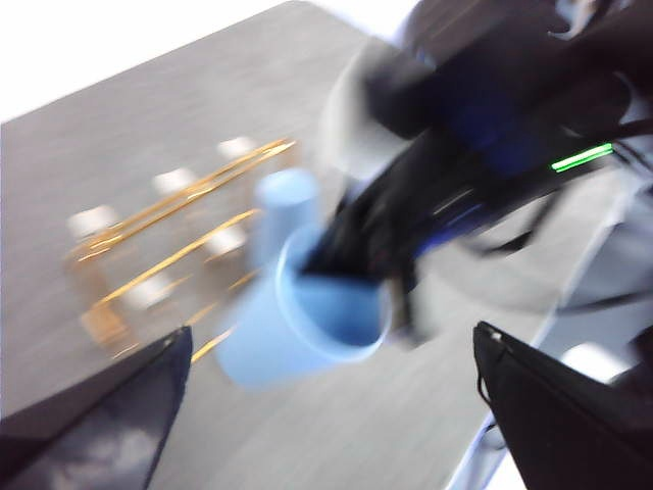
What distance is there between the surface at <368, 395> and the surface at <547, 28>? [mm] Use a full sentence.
Taking depth into account, the surface at <368, 395> and the surface at <547, 28> are 411 mm apart.
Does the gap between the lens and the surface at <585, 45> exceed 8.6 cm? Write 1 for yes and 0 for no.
1
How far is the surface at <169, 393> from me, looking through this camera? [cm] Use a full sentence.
Relative to the camera, the surface at <169, 393> sits at a depth of 11.5 cm.
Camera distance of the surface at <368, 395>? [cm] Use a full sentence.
From the viewpoint of this photo, the surface at <368, 395> is 51.0 cm away.
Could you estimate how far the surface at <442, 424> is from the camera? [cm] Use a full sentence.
From the viewpoint of this photo, the surface at <442, 424> is 50.1 cm away.
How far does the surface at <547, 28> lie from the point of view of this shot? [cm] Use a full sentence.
The surface at <547, 28> is at a depth of 19.0 cm.
